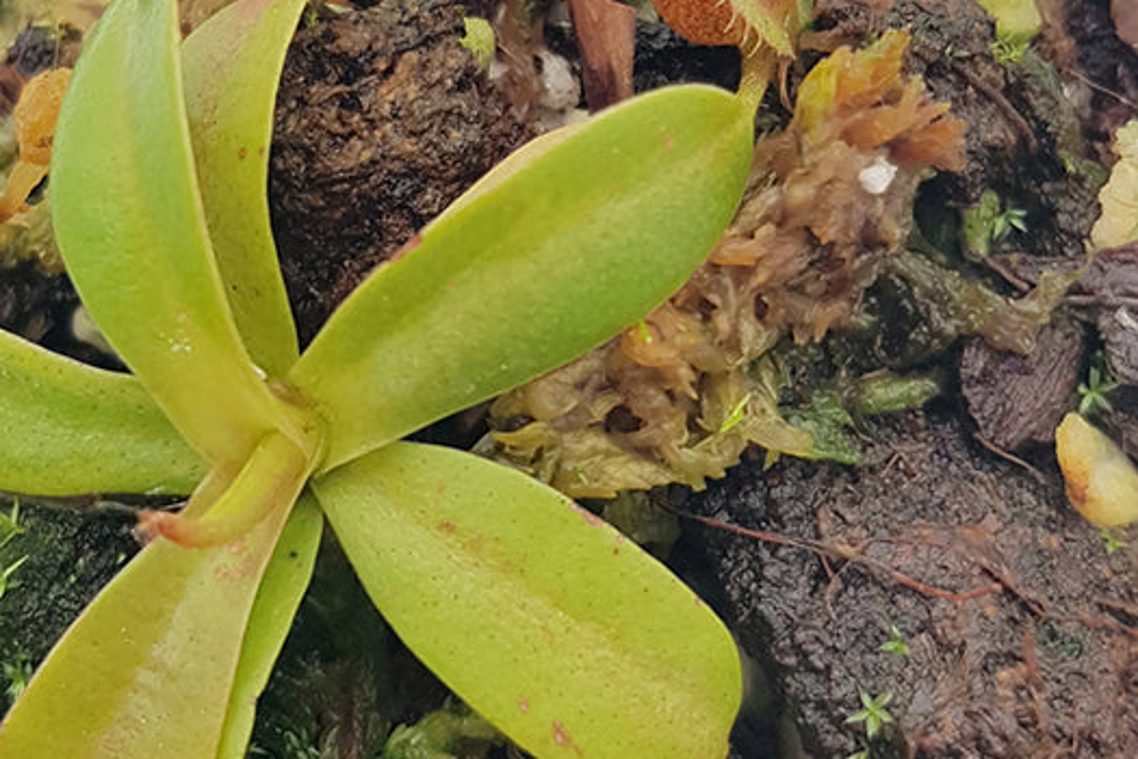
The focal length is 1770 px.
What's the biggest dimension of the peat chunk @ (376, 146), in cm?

2.1

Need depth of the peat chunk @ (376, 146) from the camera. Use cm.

10.2

